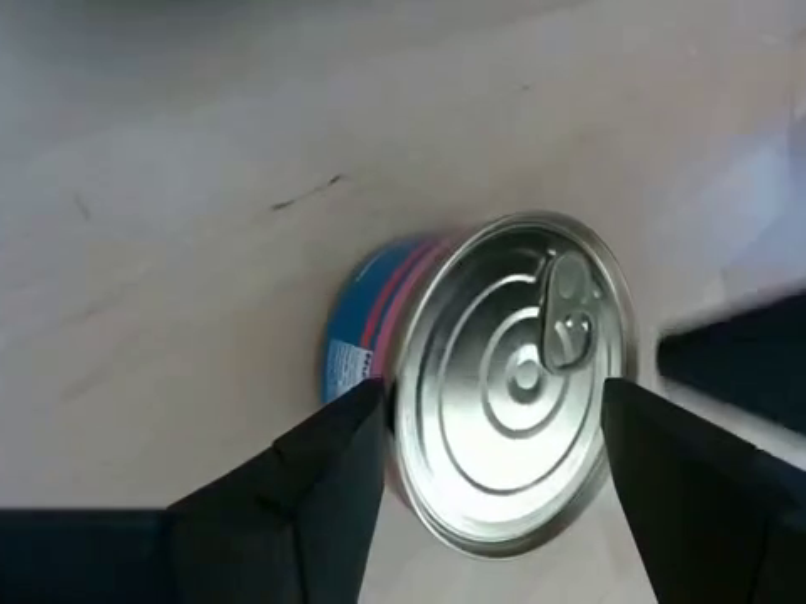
Query: How far from the tips of my gripper is the tuna can at x=511, y=403?
A. 8.4 cm
B. 4.5 cm
C. 2.4 cm
Result: C
